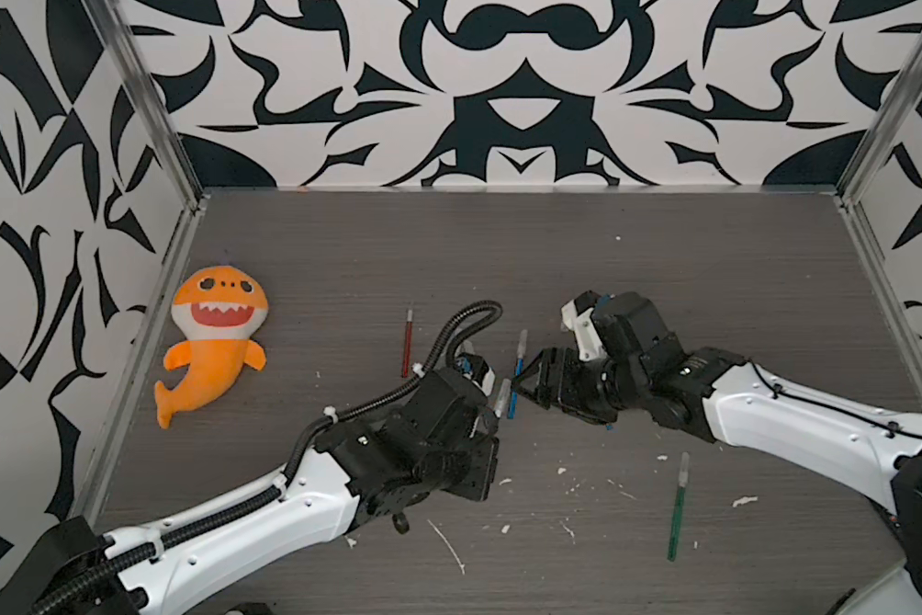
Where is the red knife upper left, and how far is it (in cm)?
(405, 346), 102.4 cm
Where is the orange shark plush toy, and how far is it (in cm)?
(218, 311), 97.1 cm
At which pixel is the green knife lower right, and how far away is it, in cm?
(680, 491), 88.8 cm
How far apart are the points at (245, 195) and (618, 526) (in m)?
0.836
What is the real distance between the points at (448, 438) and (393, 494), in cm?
8.0
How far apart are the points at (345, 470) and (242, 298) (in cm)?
50.1
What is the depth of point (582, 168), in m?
1.246
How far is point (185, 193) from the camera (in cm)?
124.4
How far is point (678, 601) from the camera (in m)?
0.816
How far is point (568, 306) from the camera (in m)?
0.845
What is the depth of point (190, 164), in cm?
122.5
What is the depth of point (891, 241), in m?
1.161
